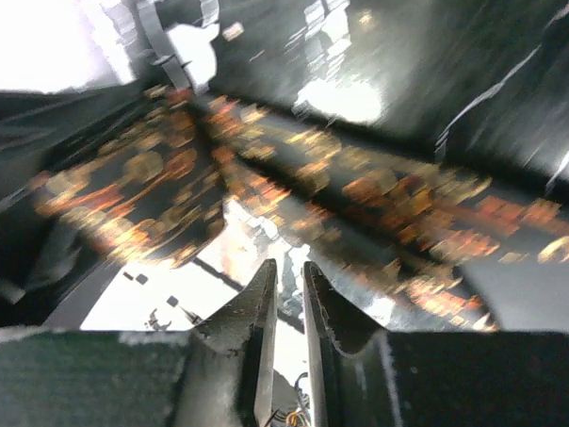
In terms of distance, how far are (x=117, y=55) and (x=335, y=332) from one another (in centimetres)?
13.5

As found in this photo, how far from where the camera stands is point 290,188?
0.135m

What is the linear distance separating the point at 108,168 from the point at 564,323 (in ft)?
0.496

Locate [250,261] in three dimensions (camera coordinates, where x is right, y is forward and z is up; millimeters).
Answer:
(-25, 269, -35)

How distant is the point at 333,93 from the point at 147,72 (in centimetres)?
8.4

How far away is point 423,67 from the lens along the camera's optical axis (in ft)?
0.245

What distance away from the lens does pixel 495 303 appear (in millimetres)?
123

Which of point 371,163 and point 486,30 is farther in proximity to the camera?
point 371,163

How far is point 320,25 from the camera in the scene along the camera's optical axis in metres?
0.082

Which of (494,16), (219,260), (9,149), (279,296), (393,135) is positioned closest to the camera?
(494,16)

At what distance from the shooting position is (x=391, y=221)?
0.388 feet

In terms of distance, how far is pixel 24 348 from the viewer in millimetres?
34

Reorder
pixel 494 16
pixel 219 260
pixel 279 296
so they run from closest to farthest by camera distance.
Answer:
pixel 494 16
pixel 279 296
pixel 219 260

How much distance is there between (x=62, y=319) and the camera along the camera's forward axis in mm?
150

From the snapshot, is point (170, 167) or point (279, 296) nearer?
point (170, 167)

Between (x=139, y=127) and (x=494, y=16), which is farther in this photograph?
(x=139, y=127)

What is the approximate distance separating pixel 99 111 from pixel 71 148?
17 mm

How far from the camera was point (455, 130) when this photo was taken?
8.2 cm

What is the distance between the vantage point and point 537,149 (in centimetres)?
7.3

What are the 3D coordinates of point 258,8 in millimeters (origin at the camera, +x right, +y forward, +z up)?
(-6, 88, 49)

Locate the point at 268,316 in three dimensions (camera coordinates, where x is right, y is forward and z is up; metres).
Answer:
(-0.004, 0.099, -0.028)

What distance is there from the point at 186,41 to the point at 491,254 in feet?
0.363

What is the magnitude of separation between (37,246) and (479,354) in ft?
0.601
